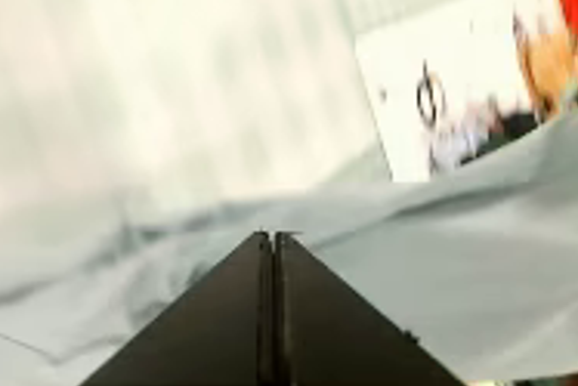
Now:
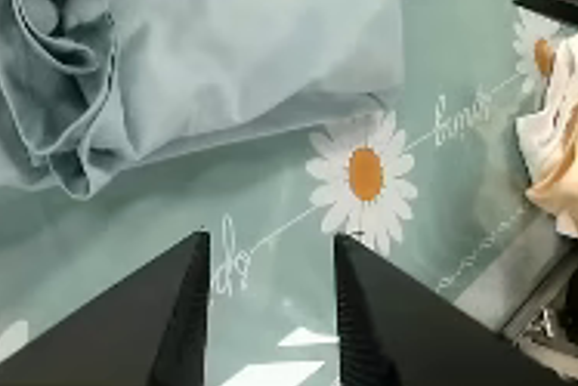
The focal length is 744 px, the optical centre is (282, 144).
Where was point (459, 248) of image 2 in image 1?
out of view
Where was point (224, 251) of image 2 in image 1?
out of view
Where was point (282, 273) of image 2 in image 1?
out of view
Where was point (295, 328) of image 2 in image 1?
out of view
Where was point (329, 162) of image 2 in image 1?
out of view
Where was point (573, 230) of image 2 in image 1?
out of view
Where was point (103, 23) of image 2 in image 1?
out of view
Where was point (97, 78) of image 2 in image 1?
out of view
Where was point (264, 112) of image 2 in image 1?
out of view
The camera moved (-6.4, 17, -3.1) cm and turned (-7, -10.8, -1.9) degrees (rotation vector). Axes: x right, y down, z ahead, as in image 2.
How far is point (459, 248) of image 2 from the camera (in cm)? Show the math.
In image 1: out of view, so can't triangulate
Estimated depth ≈ 59.1 cm
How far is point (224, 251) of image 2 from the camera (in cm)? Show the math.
In image 1: out of view, so can't triangulate
Estimated depth ≈ 42.4 cm
